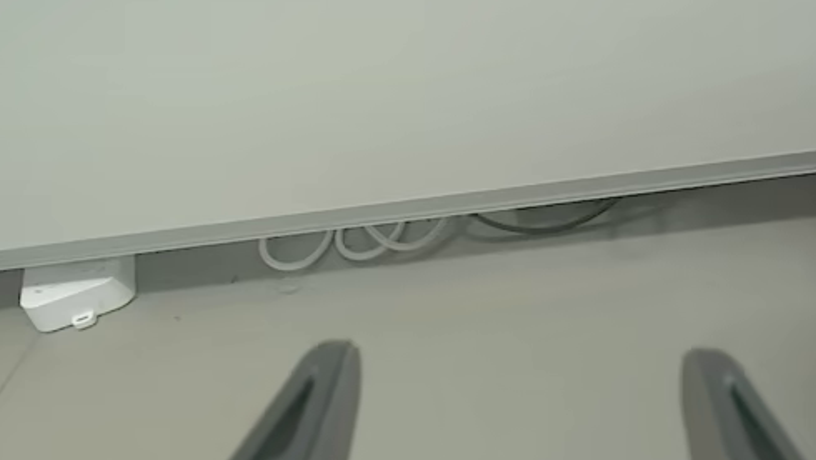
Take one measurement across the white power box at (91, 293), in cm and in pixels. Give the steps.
Physical size ~ 10.0 cm
Opposite edges: (20, 302), (136, 288)
Size in pixels = sqrt((136 - 20)**2 + (302 - 288)**2) = 117 px
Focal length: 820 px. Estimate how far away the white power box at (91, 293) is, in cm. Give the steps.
Depth = focal length * physical size / size in pixels = 820 * 10.0 / 117 = 70.1 cm
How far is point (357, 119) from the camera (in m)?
0.61
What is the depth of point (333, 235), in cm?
76.5
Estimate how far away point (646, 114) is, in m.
0.60
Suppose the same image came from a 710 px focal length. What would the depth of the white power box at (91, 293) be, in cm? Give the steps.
Depth = focal length * physical size / size in pixels = 710 * 10.0 / 117 = 60.7 cm
